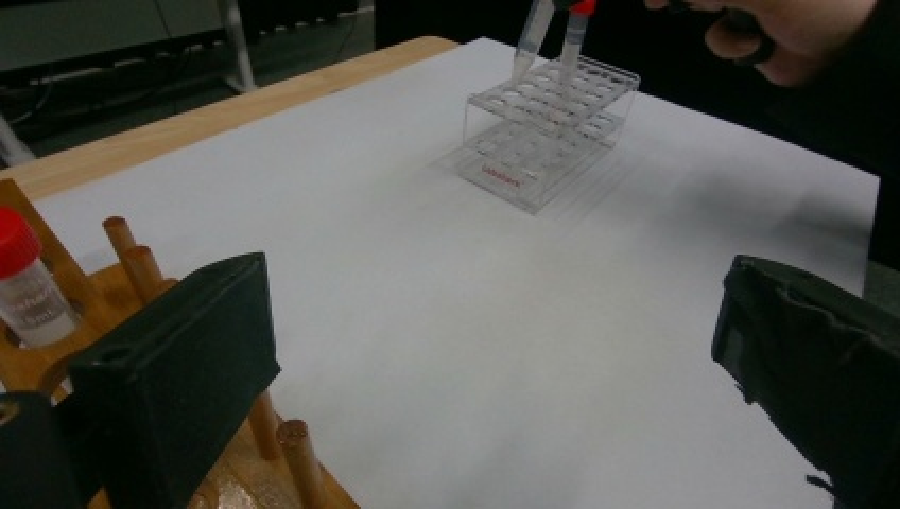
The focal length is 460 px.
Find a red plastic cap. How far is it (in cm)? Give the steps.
Location: (20, 242)
Endpoints: (20, 215), (20, 270)
Size in pixels = 270 - 215 = 55 px
True size ~ 1.6 cm
Depth = focal length * true size / size in pixels = 460 * 1.6 / 55 = 13.4 cm
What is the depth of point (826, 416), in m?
0.067
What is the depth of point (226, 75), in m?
1.859
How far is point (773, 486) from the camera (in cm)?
22.4
